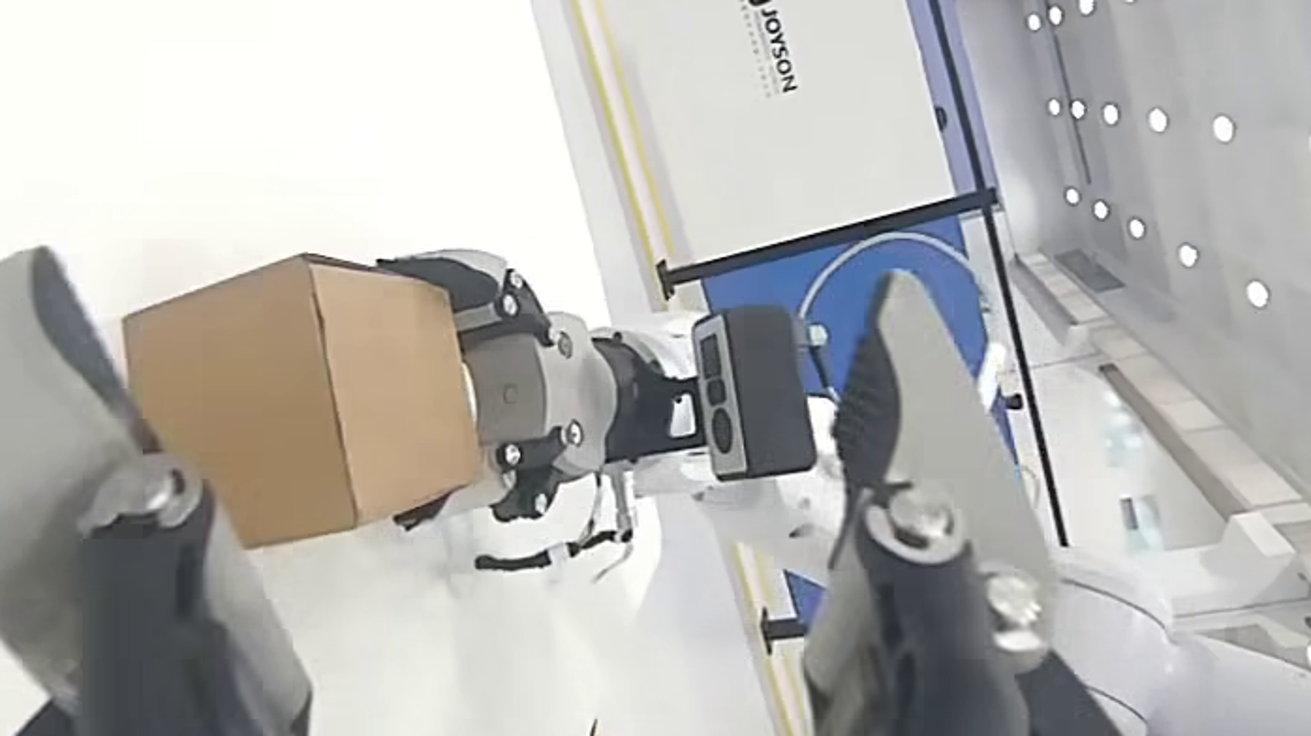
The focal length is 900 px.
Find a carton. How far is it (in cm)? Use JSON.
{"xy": [301, 402], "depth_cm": 27.1}
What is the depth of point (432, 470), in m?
0.311
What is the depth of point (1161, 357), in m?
6.436
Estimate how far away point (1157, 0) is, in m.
5.938
